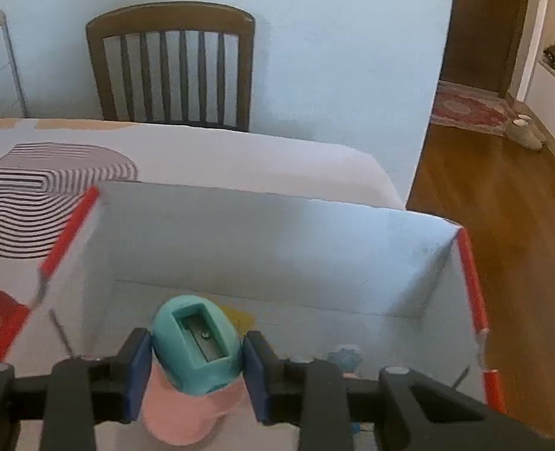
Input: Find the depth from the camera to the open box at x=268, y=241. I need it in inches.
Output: 13.1 in.
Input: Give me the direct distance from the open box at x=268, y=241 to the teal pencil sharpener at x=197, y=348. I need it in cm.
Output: 20.8 cm.
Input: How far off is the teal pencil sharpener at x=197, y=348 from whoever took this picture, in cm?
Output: 12.7 cm.
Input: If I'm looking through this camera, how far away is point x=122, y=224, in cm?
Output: 33.0 cm.
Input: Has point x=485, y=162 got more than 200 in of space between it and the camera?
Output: Nope.
